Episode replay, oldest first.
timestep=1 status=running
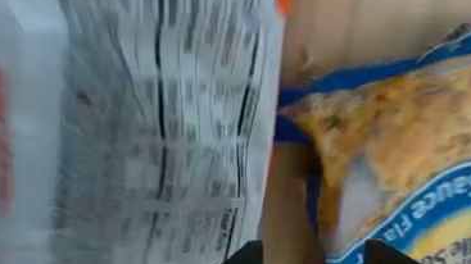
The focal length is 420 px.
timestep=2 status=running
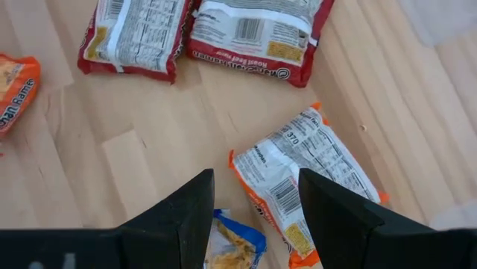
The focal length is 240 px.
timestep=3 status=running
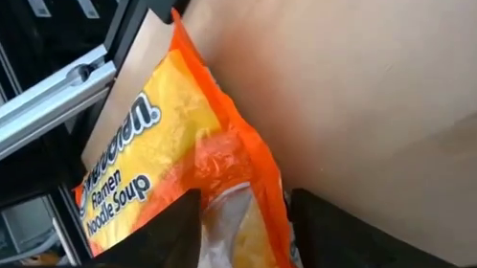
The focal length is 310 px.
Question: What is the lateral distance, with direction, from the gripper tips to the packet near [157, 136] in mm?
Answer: 34 to the left

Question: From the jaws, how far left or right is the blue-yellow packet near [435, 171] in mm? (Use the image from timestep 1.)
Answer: 46 to the right

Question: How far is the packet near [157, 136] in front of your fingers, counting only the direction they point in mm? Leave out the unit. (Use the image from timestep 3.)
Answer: 11

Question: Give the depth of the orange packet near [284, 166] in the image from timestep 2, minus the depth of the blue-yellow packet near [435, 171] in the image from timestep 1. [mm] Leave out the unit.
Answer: 78

